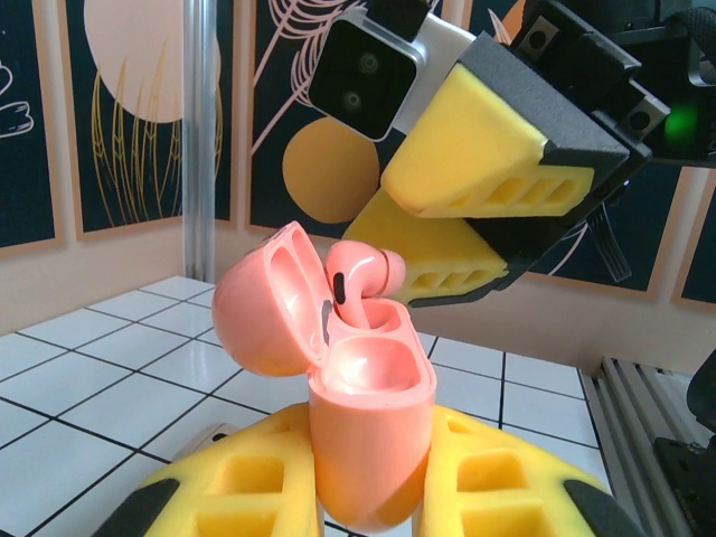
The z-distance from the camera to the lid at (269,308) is 6.8 cm.
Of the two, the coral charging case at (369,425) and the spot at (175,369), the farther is the spot at (175,369).
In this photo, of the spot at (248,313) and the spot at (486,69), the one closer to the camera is the spot at (248,313).
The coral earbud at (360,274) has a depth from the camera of 10.5 cm.
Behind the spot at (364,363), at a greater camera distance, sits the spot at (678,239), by 52.2 cm.
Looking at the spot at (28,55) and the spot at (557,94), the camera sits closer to the spot at (557,94).
